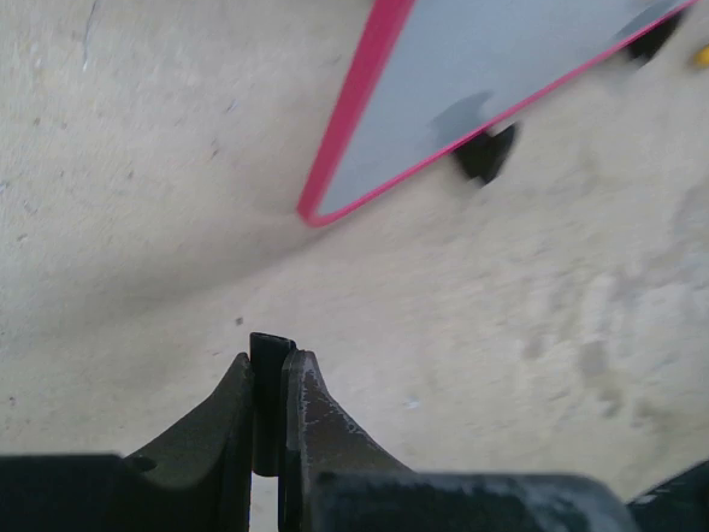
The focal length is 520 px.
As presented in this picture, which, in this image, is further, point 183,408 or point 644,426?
point 644,426

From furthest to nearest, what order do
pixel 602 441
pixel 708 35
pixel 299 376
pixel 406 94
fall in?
pixel 708 35 → pixel 602 441 → pixel 406 94 → pixel 299 376

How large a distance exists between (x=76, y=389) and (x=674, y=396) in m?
0.338

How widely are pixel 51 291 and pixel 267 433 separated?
0.355ft

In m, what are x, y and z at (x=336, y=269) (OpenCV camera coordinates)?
(-0.009, 0.001, 0.227)

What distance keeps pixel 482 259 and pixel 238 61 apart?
0.148 metres

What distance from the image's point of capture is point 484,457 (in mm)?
262

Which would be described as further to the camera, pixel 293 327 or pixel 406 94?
pixel 293 327

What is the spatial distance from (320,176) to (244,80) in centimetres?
8.2

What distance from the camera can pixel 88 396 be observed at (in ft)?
0.580

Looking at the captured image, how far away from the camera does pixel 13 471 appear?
32 millimetres

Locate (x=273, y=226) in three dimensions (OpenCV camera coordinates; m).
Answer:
(-0.034, -0.016, 0.214)

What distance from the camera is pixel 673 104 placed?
0.345 metres

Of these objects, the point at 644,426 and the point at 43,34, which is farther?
the point at 644,426

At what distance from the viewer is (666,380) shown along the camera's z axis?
331mm

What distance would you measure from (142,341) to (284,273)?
6.3 cm

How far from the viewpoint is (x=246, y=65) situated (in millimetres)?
211

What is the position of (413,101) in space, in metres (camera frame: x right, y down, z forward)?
(0.017, -0.048, 0.153)

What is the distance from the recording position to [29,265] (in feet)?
0.556

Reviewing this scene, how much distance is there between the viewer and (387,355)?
237 millimetres

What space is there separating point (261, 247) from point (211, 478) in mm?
155

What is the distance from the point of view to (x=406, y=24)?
0.109 m

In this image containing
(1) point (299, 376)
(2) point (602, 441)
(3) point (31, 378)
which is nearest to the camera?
(1) point (299, 376)
